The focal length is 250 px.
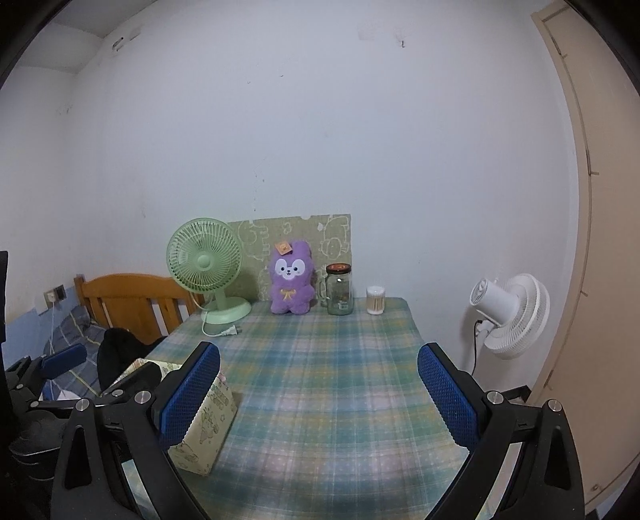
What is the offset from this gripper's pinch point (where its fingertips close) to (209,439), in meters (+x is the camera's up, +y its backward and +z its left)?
(-0.196, -0.138, 0.155)

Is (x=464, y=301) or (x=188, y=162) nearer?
(x=188, y=162)

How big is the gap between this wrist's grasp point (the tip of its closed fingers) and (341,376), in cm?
37.7

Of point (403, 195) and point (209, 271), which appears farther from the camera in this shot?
point (403, 195)

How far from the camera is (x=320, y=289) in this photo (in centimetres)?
82.3

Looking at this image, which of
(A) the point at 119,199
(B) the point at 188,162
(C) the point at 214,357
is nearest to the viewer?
(C) the point at 214,357

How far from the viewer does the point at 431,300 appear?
80.4cm

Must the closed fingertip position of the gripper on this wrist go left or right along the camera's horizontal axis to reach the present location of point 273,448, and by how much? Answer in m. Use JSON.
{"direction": "left", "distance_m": 0.068}

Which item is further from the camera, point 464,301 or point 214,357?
point 464,301

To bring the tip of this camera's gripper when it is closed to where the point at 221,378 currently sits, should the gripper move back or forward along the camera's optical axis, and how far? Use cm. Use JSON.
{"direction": "forward", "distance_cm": 21.7}

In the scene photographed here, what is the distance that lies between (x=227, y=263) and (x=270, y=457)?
1.621ft

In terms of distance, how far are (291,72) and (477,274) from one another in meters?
0.947

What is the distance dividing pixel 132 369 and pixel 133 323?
0.812 meters

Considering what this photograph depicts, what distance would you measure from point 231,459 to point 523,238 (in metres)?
1.090

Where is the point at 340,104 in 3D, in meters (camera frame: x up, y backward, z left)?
(0.530, -0.629, -0.069)

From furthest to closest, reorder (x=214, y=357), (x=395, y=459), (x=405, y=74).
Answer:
1. (x=405, y=74)
2. (x=395, y=459)
3. (x=214, y=357)

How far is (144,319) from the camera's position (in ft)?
3.013

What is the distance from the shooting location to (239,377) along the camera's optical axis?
474 mm

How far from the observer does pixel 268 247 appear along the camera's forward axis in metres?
0.795

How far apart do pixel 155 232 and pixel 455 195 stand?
3.604ft

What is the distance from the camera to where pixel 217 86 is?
2.032ft

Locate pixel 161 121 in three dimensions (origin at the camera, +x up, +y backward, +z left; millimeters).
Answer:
(588, -665, 601)

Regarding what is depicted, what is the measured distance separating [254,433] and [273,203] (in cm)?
63.9

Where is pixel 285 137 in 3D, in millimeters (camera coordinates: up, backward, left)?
(430, -677, 102)

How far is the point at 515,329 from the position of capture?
0.541 m

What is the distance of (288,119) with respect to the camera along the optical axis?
657 mm

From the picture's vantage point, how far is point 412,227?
28.93 inches
